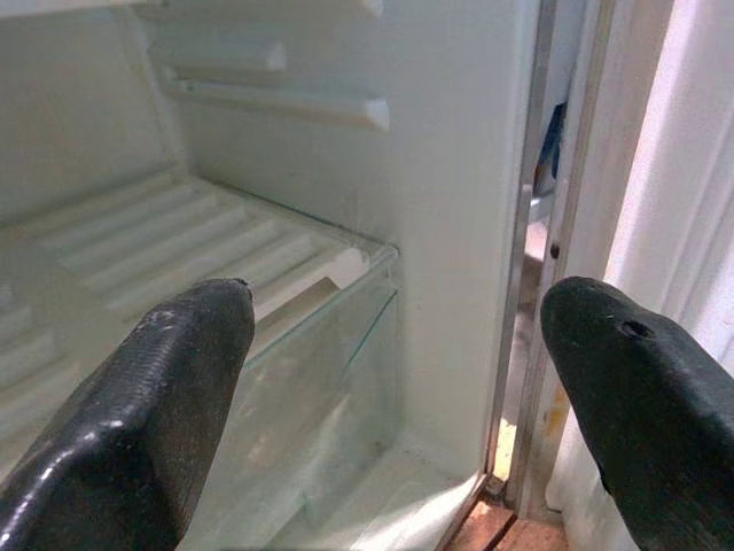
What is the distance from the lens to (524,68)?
0.23m

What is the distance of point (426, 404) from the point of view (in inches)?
16.25

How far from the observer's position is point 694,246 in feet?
0.69

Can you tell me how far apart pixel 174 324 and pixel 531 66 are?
0.21 metres

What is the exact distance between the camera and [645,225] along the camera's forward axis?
230 millimetres

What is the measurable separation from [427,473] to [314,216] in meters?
0.25

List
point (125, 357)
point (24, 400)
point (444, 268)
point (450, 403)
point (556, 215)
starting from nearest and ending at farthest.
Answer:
point (125, 357) < point (24, 400) < point (556, 215) < point (444, 268) < point (450, 403)

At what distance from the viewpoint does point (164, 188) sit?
0.38 metres

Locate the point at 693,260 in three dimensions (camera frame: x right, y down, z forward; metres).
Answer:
(0.149, -0.007, 0.214)

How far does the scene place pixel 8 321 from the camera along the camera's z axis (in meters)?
0.24

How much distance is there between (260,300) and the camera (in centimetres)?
25.6

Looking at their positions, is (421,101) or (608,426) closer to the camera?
(608,426)

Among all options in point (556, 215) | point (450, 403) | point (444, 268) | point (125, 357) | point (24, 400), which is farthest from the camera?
point (450, 403)

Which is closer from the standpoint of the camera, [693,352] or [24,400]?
[693,352]

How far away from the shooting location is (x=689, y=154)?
20.2 centimetres

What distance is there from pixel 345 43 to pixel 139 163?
255 mm

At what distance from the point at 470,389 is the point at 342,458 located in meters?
0.12

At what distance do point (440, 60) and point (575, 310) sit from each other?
19.9 cm

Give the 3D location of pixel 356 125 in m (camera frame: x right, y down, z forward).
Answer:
(-0.010, -0.097, 0.302)

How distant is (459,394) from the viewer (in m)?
0.38

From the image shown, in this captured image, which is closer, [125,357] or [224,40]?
[125,357]

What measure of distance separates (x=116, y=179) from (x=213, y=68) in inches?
5.74

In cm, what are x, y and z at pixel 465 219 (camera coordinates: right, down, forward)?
(5.8, -3.5, 29.1)
